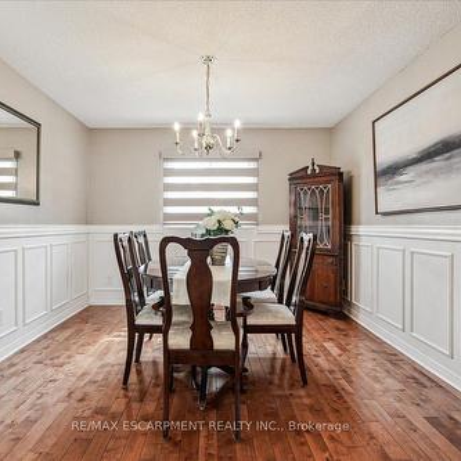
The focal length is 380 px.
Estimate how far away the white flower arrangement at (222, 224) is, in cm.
276.0
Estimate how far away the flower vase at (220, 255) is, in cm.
287.6
